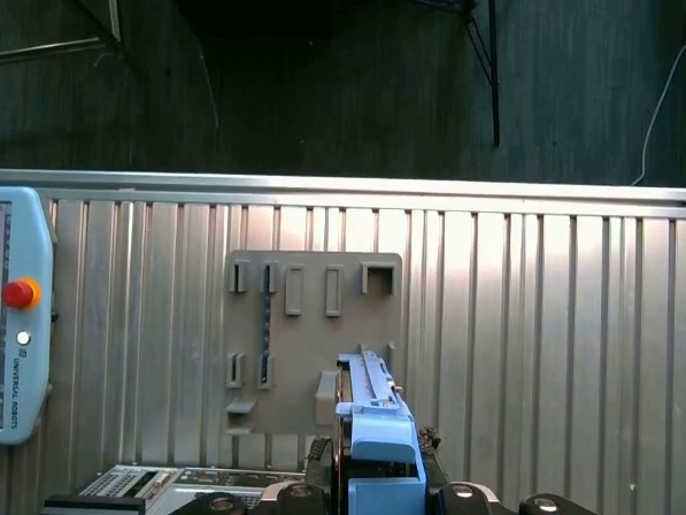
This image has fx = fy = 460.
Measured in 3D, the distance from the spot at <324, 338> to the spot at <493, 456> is 24.6 centimetres.
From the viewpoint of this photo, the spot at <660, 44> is 137.5 centimetres away.
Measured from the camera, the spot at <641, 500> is 52.8 centimetres away.
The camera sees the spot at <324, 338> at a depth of 53.4 centimetres.
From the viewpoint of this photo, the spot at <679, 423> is 53.1 centimetres away.
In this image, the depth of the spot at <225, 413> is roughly 54.1 centimetres.
